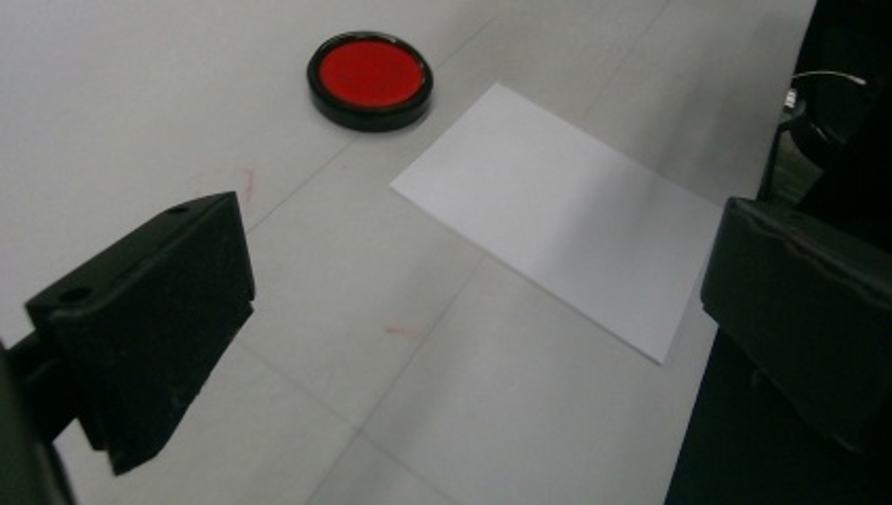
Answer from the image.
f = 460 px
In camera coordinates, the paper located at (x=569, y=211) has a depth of 0.234 m.
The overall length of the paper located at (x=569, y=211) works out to 0.148 m.
